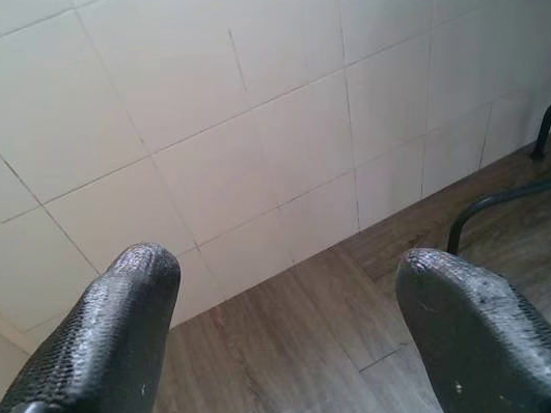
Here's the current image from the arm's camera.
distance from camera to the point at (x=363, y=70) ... 84 cm
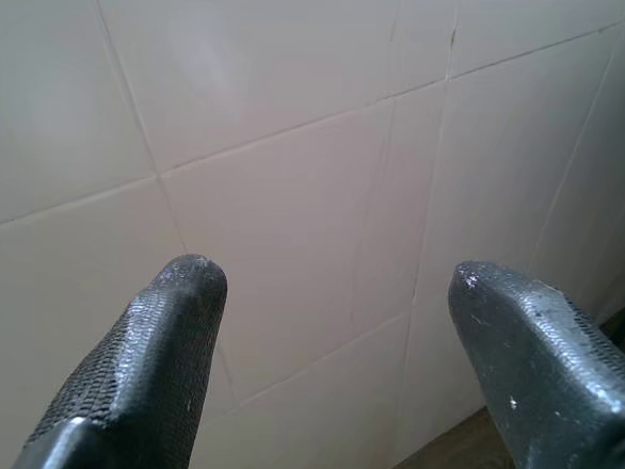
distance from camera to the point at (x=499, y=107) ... 35 cm
